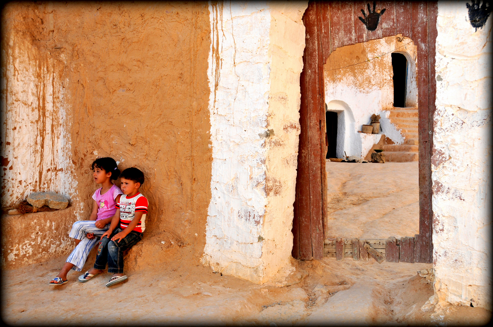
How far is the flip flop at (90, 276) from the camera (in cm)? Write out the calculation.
Endpoints: (78, 280), (99, 273)
Real size: about 17.9 cm
Size in pixels = sqrt((99 - 78)^2 + (280 - 273)^2) = 22 px
Focal length: about 340 px
Depth = focal length * real size / size in pixels = 340 * 17.9 / 22 = 276.6 cm
